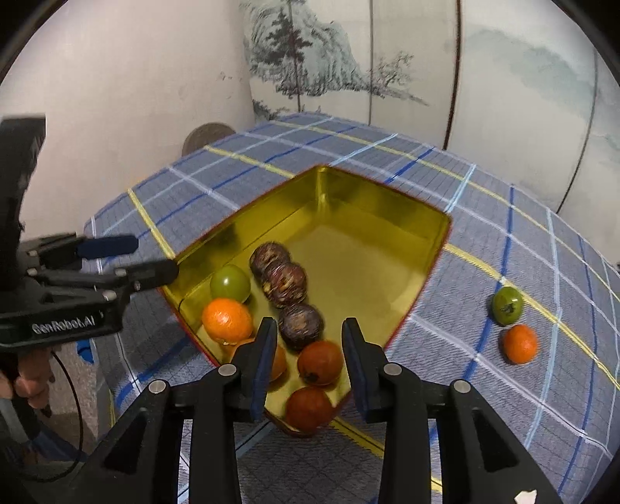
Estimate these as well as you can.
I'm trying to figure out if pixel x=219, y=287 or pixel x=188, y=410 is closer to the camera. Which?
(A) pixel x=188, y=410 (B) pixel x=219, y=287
(A) pixel x=188, y=410
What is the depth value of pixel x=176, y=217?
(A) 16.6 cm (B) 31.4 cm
(B) 31.4 cm
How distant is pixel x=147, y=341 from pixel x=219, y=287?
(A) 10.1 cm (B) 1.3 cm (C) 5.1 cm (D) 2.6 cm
(A) 10.1 cm
